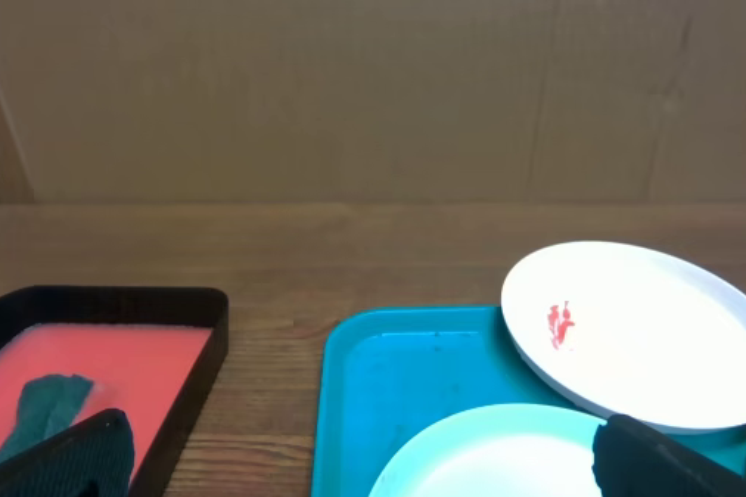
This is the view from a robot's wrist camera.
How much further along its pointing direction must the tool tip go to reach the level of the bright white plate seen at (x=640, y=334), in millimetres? Looks like 219 millimetres.
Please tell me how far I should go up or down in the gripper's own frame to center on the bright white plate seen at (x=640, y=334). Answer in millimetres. Move 124 millimetres down.
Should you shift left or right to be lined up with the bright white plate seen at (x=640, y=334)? Hmm, right.
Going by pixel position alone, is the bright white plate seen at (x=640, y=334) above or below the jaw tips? In the camera image, the bright white plate seen at (x=640, y=334) is above the jaw tips.
